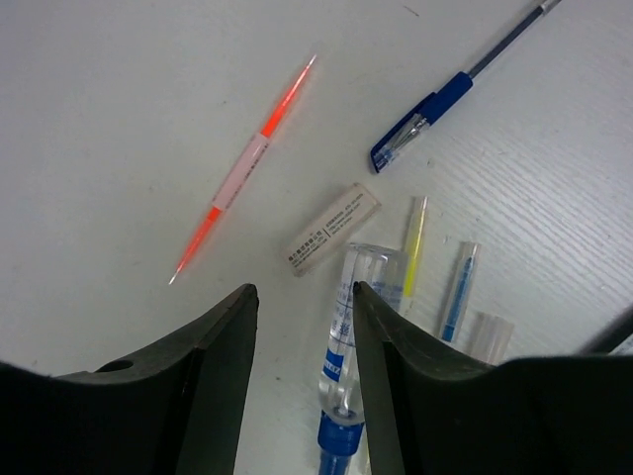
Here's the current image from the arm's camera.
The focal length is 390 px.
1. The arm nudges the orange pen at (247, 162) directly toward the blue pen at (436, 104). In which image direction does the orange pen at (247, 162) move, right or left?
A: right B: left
A
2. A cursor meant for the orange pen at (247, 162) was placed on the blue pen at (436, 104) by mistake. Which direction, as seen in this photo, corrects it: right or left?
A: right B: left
B
